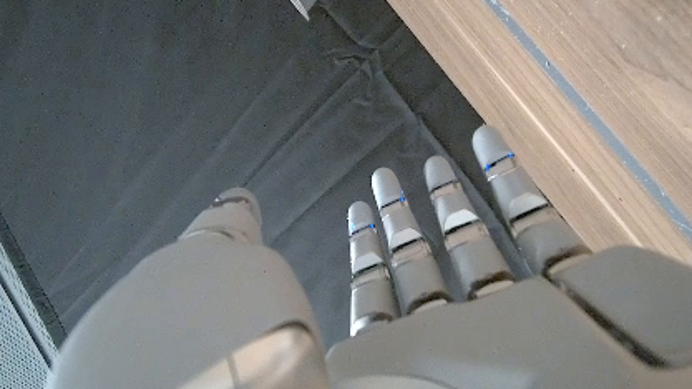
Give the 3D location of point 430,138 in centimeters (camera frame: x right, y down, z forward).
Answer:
(13.1, -7.7, 56.1)

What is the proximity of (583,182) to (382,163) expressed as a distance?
0.284 meters

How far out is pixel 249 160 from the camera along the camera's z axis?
0.649 meters

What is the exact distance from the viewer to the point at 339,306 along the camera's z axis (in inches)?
23.12

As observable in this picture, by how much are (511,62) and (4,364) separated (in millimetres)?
1688

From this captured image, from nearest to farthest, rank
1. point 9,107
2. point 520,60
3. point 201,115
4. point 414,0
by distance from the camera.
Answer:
point 520,60 → point 414,0 → point 201,115 → point 9,107

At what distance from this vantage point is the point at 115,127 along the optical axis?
742 mm

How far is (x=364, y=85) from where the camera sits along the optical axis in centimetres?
59.5

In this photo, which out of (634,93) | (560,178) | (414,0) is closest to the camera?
(634,93)

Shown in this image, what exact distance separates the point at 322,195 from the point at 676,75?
476mm

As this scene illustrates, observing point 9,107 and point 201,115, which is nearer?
point 201,115

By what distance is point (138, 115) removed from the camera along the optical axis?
727 millimetres

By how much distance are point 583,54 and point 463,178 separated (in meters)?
0.319

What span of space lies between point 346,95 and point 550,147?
325 mm

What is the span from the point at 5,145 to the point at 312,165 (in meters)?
0.702

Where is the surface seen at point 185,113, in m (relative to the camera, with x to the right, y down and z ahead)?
(-0.290, -0.133, 0.694)

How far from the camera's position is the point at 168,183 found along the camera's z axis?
2.285 ft

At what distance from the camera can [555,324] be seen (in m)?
0.059

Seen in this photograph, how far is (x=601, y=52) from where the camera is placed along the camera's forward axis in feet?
0.712

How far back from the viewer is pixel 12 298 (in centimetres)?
142.8

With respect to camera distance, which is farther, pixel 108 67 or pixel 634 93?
pixel 108 67

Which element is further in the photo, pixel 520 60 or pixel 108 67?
pixel 108 67

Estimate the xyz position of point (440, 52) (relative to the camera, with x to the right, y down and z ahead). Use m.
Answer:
(0.132, -0.180, 0.512)
